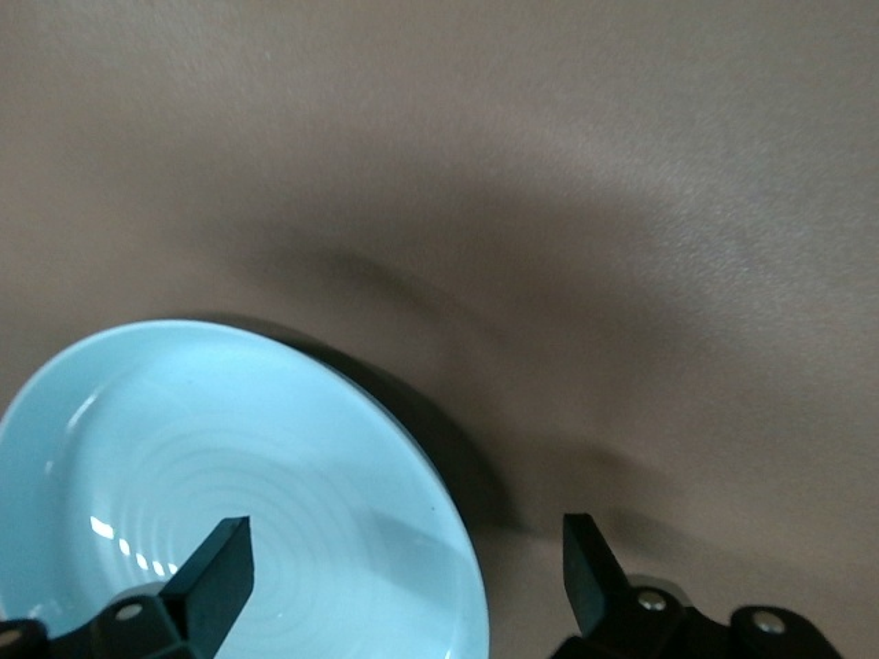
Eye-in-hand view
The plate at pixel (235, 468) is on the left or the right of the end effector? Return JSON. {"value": "left"}
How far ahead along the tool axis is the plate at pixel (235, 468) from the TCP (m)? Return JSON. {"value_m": 0.02}
